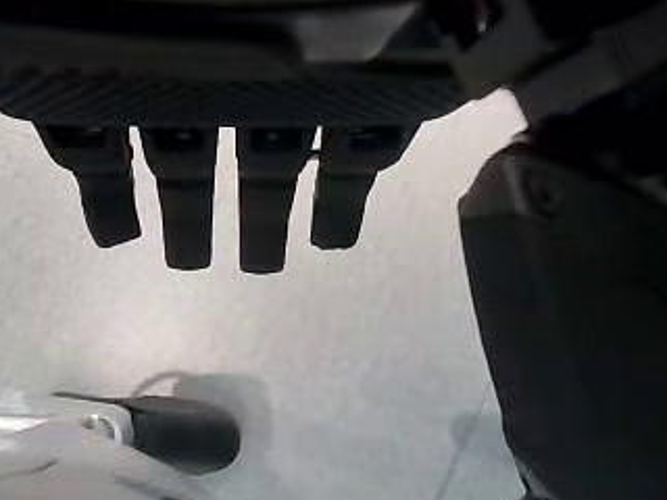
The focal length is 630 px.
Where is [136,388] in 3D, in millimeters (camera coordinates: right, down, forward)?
(-177, 123, 538)

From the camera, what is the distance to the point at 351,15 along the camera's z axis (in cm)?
5.6

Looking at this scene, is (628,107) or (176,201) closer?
(628,107)

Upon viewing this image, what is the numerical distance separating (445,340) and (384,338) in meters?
0.058

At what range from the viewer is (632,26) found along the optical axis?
5.3cm

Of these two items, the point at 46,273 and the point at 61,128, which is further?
the point at 46,273

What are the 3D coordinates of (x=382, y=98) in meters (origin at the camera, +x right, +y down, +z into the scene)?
(0.005, -0.016, 0.072)

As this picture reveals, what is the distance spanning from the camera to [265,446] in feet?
1.781

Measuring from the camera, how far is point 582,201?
55 millimetres

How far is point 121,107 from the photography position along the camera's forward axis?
0.243 feet

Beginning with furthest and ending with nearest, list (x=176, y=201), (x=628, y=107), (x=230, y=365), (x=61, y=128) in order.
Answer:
(x=230, y=365) → (x=176, y=201) → (x=61, y=128) → (x=628, y=107)

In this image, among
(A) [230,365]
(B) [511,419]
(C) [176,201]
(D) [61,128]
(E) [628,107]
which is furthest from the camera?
(A) [230,365]

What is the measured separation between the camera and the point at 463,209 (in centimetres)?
6.9

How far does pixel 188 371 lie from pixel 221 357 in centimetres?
3.3

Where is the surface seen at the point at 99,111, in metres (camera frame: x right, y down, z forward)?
(-0.028, -0.017, 0.076)

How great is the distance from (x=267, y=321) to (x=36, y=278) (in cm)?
22.0

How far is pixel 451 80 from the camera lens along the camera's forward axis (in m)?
0.066

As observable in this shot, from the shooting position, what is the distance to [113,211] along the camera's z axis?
0.474ft

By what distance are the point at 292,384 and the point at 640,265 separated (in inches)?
20.69

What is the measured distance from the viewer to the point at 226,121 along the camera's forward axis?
0.079 meters

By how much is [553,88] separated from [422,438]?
559 mm
